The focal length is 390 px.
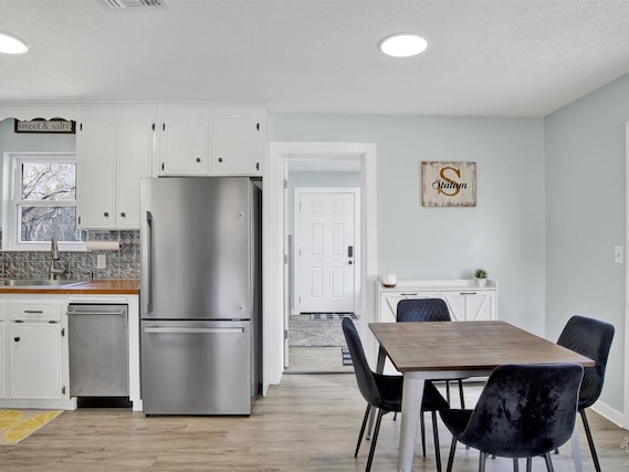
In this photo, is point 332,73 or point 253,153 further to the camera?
point 253,153

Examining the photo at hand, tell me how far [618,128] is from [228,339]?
3108 mm

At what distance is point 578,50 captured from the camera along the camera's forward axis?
87.4 inches

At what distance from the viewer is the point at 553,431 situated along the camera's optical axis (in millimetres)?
1448

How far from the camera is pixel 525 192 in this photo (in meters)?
3.51

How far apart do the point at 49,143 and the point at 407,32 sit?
3331 millimetres

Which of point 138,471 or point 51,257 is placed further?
point 51,257

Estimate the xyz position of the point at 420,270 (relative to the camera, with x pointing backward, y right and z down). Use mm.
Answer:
(-3502, 965, 311)

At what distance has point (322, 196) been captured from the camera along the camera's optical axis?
20.6 feet

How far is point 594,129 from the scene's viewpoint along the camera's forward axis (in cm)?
286

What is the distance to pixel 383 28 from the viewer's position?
6.67ft

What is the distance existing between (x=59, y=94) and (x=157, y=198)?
48.8 inches

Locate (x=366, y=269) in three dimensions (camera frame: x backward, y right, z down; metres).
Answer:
(-3.48, 0.47, 0.30)

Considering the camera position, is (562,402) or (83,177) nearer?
(562,402)

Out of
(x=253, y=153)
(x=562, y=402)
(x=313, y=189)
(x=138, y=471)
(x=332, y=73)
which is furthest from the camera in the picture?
(x=313, y=189)

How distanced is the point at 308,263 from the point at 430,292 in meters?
3.22

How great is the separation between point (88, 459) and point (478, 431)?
2.20 metres

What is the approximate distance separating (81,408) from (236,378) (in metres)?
1.24

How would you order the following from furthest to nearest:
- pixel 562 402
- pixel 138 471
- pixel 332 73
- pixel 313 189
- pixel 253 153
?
1. pixel 313 189
2. pixel 253 153
3. pixel 332 73
4. pixel 138 471
5. pixel 562 402

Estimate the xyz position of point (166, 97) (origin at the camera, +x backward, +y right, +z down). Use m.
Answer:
(-3.16, -1.18, -1.10)

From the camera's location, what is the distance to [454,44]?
7.18ft

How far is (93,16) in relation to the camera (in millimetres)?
1982

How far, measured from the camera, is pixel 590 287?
2891 millimetres
